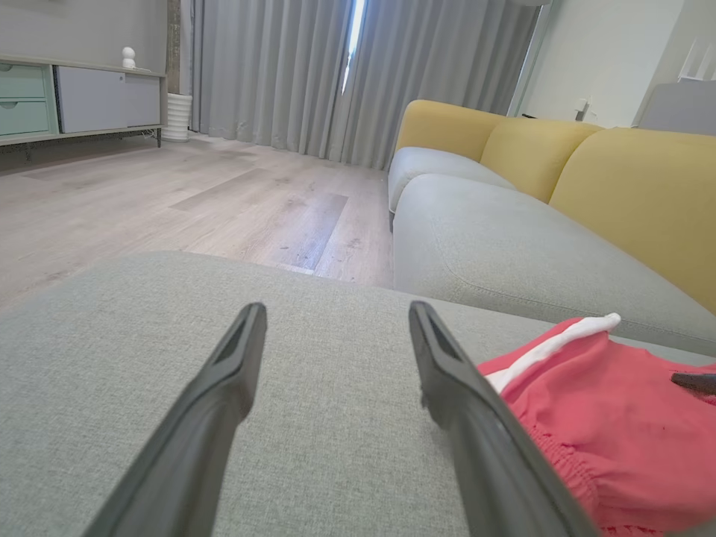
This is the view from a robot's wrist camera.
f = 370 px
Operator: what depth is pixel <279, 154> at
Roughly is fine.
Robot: Approximately 3383 mm.
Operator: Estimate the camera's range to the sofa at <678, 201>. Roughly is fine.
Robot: Approximately 927 mm.
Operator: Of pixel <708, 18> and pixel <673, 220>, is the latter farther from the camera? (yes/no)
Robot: No.
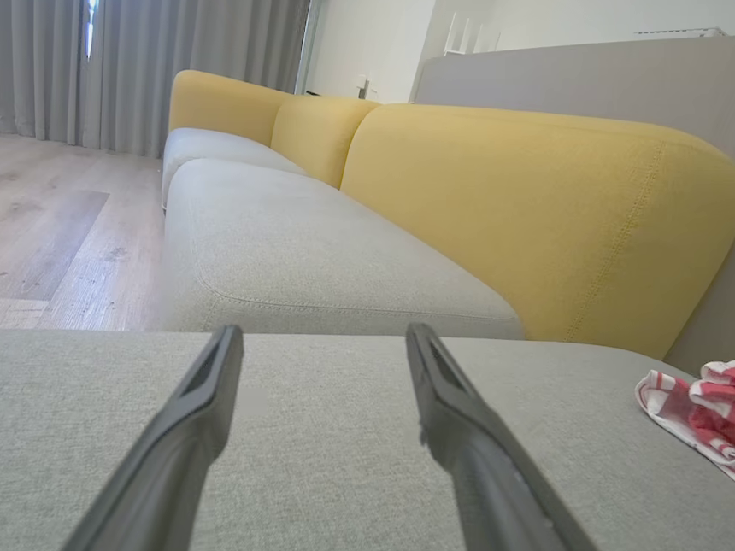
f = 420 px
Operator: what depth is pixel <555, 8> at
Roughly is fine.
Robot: Approximately 1570 mm.
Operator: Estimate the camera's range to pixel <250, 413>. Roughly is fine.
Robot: Approximately 241 mm.
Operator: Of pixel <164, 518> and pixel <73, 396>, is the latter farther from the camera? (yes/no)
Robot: Yes.
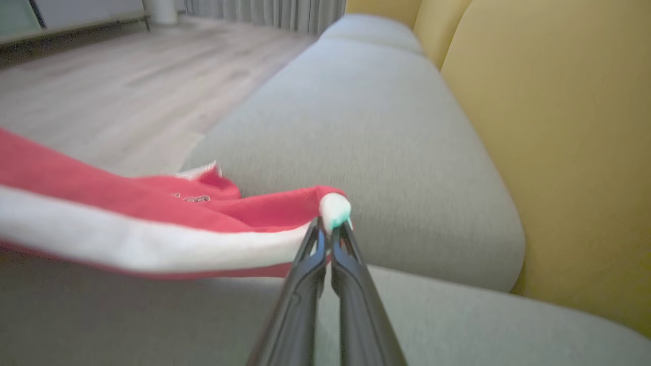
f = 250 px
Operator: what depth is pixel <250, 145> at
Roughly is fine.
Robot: Approximately 393 mm.
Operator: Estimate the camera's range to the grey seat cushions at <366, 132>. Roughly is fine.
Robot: Approximately 446 mm.
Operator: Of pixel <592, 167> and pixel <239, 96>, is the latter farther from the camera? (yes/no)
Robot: Yes.
